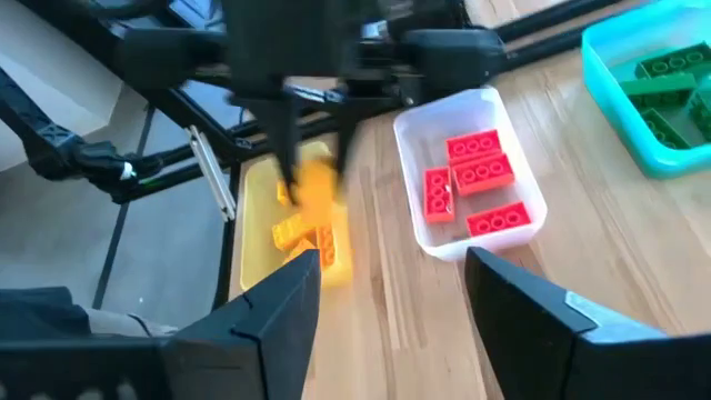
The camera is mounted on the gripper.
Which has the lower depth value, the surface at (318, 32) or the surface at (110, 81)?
the surface at (318, 32)

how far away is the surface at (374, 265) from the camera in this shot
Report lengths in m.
0.443m

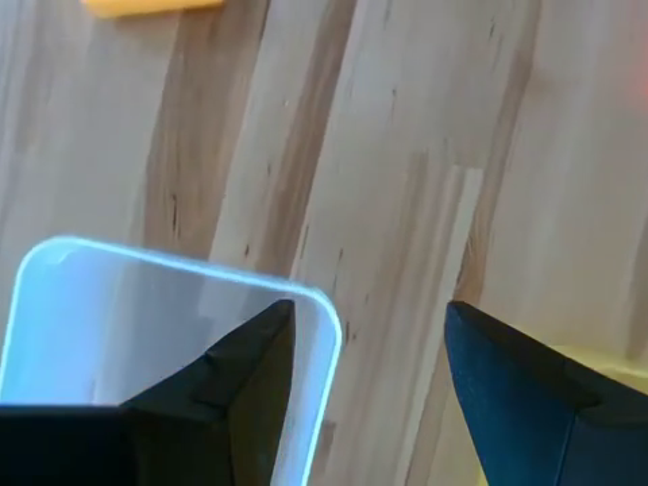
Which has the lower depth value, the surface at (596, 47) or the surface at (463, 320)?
the surface at (463, 320)

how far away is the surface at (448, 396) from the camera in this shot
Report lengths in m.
0.241m

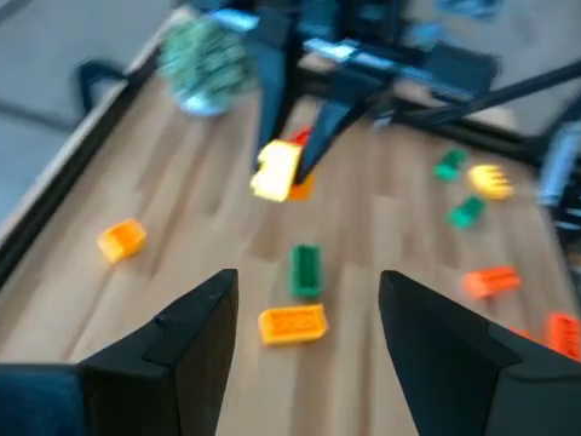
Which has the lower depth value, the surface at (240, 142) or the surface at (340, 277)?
the surface at (340, 277)

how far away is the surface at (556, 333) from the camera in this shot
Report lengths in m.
0.522m

